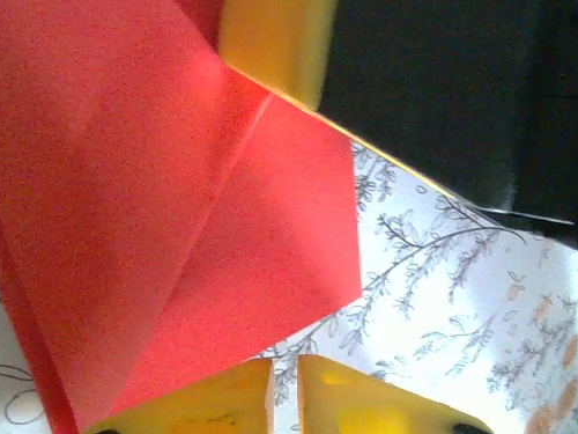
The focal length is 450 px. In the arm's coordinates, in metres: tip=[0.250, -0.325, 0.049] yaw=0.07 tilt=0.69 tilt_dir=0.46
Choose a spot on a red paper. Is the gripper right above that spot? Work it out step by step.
Red paper: at (95, 120)
Going straight down, the gripper lands at: (210, 324)
Gap right in the image ≈ -0.024 m
Gap up in the image ≈ 0.053 m
Image right, in the arm's axes = (cos(yaw), sin(yaw)) = (cos(0.07), sin(0.07)) = (0.998, 0.070)
Image up, in the arm's axes = (-sin(yaw), cos(yaw)) = (-0.070, 0.998)
Move = gap right × image right + gap up × image up = -0.024 × (0.998, 0.070) + 0.053 × (-0.070, 0.998) = (-0.028, 0.051) m
New position = tip + move = (0.250, -0.325) + (-0.028, 0.051) = (0.222, -0.274) m
Distance to move = √((-0.028)² + 0.051²) = 0.058 m
Lined up (within 0.02 m)? 0.058 ≥ 0.02, so no
